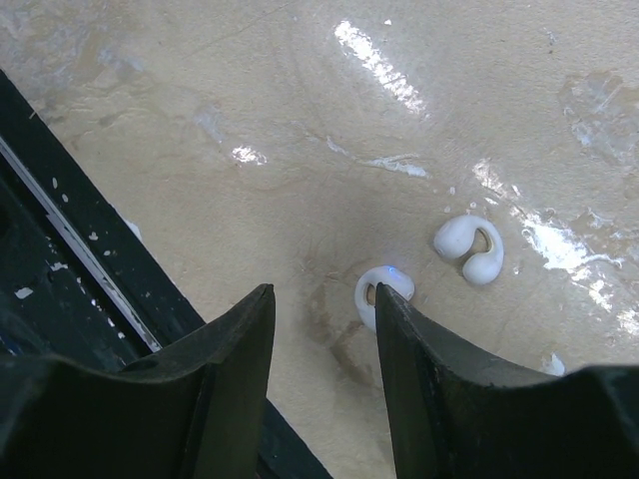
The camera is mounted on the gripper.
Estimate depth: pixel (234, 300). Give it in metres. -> Around 0.188 metres
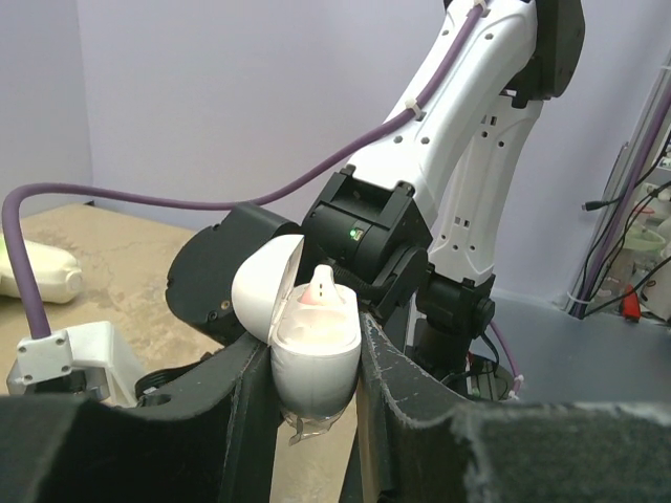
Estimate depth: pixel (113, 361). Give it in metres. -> Around 0.219 metres
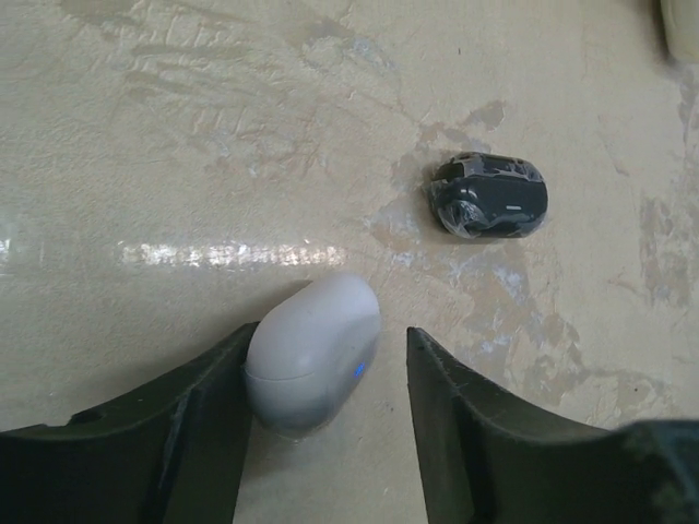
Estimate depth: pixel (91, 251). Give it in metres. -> Around 0.128 metres
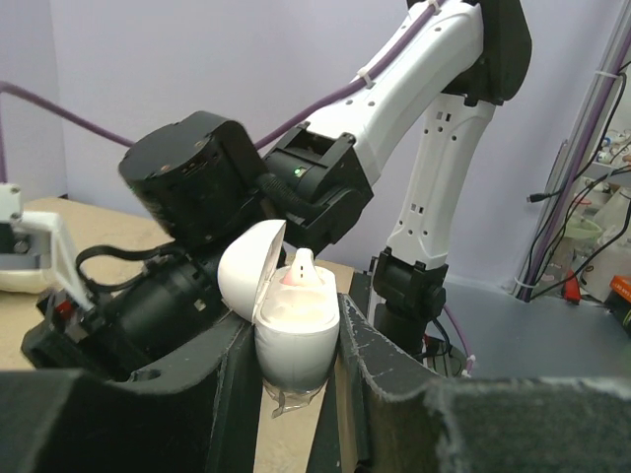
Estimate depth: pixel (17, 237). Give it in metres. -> Around 0.190 metres
